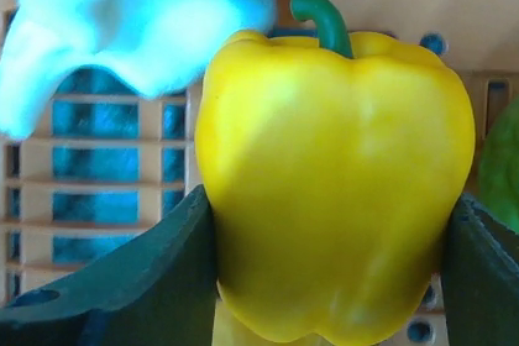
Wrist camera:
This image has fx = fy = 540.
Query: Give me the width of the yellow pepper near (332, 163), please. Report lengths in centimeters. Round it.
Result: Approximately 6 cm.
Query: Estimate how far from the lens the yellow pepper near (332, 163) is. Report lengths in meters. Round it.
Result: Approximately 0.11 m.
